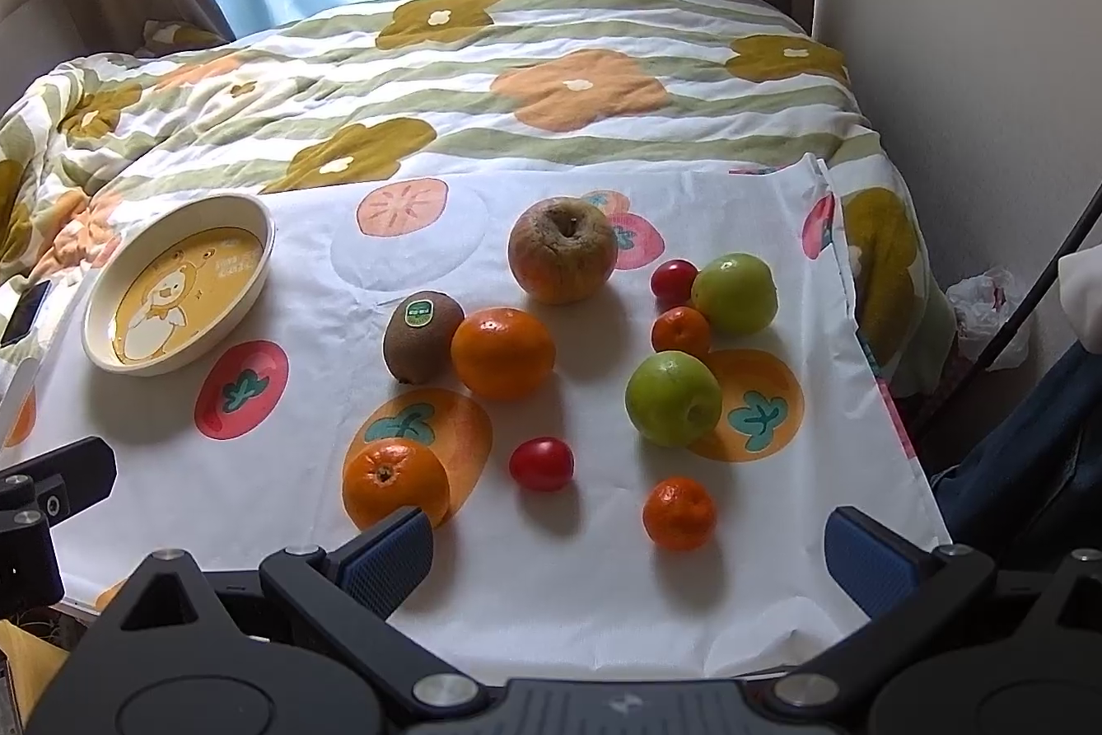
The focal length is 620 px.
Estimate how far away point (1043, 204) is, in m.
0.70
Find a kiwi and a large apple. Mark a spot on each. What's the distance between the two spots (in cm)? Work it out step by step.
Kiwi: pixel (418, 336), depth: about 35.8 cm
Large apple: pixel (562, 250), depth: about 37.3 cm
Gap across the image: about 10.1 cm
Depth gap = 37.3 - 35.8 = 1.5 cm
Straight-line distance = sqrt(gap across the image^2 + depth gap^2) = sqrt(10.1^2 + 1.5^2) = 10.2 cm
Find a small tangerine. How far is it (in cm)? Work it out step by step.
Location: (682, 331)
Opposite edges: (652, 326), (711, 334)
Size in the image = sqrt((711 - 652)^2 + (334 - 326)^2) = 60 px
Real size: about 3.6 cm
Distance = focal length * real size / size in the image = 620 * 3.6 / 60 = 37.2 cm
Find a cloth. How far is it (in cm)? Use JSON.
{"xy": [575, 585], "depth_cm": 30.4}
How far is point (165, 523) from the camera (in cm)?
30.7
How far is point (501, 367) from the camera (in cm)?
34.3
